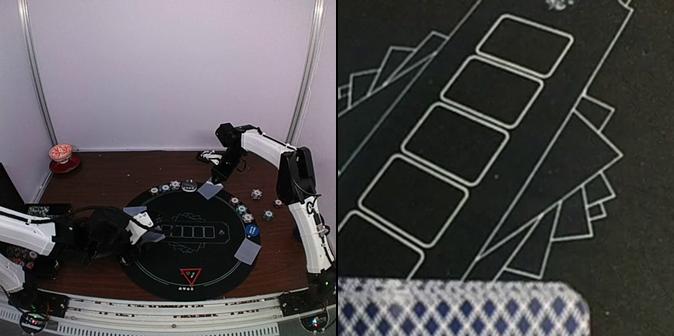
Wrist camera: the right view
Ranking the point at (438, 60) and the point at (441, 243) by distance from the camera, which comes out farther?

point at (438, 60)

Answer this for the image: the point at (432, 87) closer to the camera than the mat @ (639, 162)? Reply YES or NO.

NO.

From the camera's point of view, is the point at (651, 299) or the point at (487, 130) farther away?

point at (487, 130)

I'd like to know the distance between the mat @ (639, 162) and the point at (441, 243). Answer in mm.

97

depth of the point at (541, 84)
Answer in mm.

255

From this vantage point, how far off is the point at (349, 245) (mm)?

222

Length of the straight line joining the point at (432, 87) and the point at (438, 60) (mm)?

19

